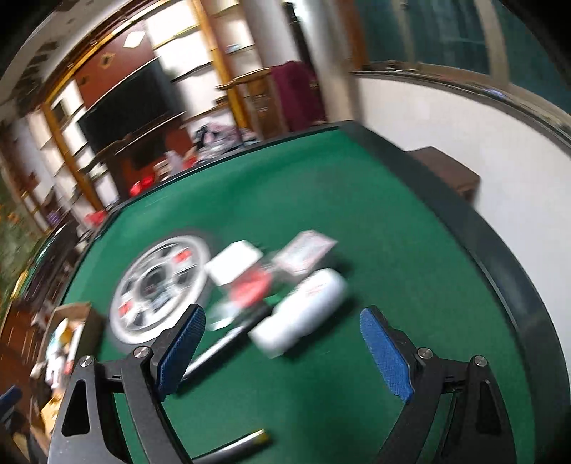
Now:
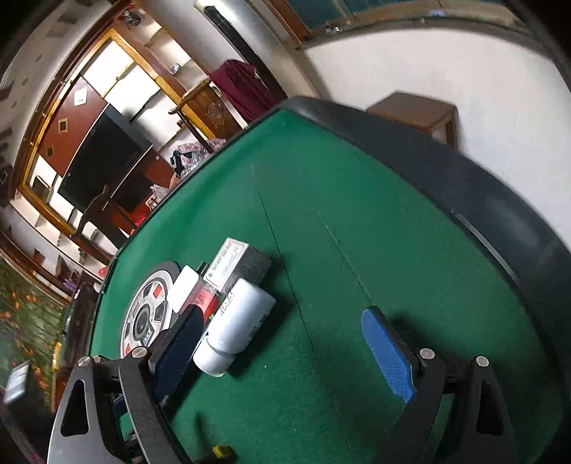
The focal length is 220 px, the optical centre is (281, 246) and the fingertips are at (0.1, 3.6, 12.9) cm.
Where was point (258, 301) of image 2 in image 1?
[340, 293]
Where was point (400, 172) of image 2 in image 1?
[443, 221]
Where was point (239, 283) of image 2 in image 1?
[325, 272]
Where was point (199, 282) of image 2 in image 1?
[260, 261]
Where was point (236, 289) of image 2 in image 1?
[320, 276]
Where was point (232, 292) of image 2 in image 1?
[310, 278]
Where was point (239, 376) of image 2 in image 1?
[295, 359]
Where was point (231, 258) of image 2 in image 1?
[315, 248]
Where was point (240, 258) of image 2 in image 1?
[327, 251]
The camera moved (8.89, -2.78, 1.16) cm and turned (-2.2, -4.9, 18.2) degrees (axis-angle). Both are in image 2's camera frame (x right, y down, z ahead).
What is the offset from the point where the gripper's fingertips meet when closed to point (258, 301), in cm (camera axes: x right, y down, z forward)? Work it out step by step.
In image 1: (340, 293)
Lens distortion: small
Without the rotation = (340, 293) rotated by (2.2, 4.9, -18.2) degrees = (371, 261)
Shift in x = 371 − 258 = 113 px
Pixels from centre = 371 − 281 = 90 px
Depth = (focal length × move right − pixels from centre × move ahead) ÷ shift = (220 × 8.89 − 90 × 1.16) ÷ 113 = (1955.8 − 104.4) ÷ 113 = 1851.4 ÷ 113 = 16.4 cm
Right of the camera ≈ -1.8 cm
Down from the camera ≈ 4.3 cm
Offset = (right, down, depth) − fingertips = (-1.8, 4.3, 16.4) − (0.1, 3.6, 12.9) = (-1.9, 0.7, 3.5) cm
Between the fingers? no
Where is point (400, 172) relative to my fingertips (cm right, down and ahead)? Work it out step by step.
In image 1: (443, 221)
Lens distortion: too large to triangulate
Estimated depth ≈ 18.0 cm
Right of the camera ≈ 11.4 cm
Down from the camera ≈ -7.1 cm
Offset = (right, down, depth) − fingertips = (11.4, -7.1, 18.0) − (0.1, 3.6, 12.9) = (11.3, -10.7, 5.1) cm
Between the fingers? no
